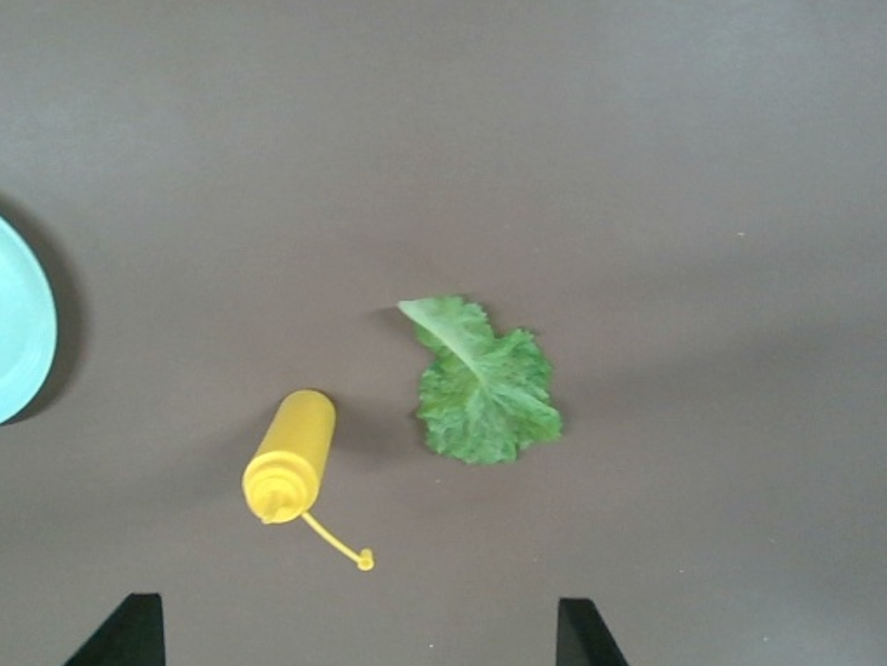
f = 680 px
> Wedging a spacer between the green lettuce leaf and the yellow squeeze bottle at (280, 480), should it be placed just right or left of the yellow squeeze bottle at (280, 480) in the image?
right
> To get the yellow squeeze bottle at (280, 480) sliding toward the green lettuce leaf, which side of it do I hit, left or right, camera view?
left
